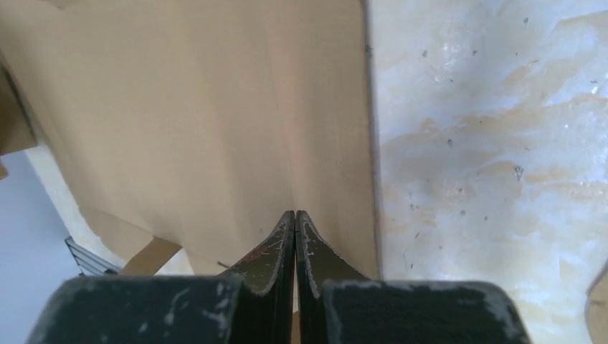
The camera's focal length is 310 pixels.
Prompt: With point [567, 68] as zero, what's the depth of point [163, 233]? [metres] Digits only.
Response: 0.260

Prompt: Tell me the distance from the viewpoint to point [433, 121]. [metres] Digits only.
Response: 0.142

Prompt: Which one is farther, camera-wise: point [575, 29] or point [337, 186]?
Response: point [337, 186]

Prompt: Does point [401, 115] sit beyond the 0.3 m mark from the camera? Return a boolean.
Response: False

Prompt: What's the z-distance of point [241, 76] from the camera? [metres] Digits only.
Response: 0.196

